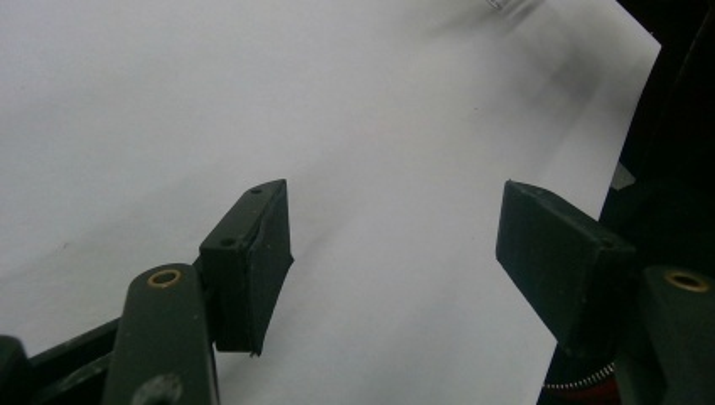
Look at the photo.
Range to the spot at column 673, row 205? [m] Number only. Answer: 0.29
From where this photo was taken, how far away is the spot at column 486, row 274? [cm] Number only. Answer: 19
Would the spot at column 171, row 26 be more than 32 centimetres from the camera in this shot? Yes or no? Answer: No
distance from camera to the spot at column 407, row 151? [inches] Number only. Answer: 8
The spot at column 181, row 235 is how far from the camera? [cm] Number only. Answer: 14
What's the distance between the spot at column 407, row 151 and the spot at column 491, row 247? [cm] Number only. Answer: 7
